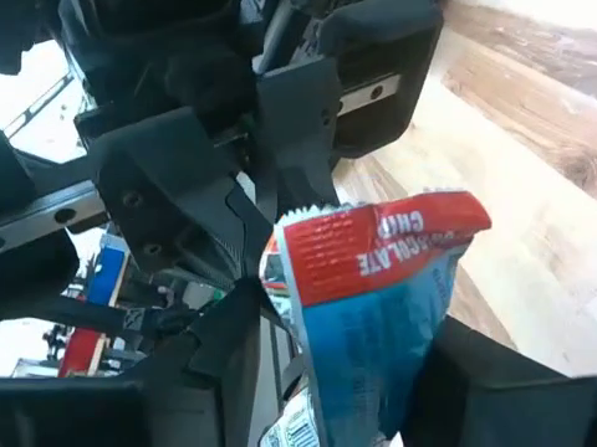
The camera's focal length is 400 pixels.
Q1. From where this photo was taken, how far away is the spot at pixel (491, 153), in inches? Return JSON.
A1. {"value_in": 12.4}

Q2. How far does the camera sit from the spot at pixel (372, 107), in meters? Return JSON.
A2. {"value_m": 0.174}

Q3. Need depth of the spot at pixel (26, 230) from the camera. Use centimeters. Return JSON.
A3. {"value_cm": 11.3}

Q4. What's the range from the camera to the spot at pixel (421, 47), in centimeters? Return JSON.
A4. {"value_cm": 15.2}

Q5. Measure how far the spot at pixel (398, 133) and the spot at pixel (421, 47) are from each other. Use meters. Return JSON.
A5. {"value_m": 0.042}

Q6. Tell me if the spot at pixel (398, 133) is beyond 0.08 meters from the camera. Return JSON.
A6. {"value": true}

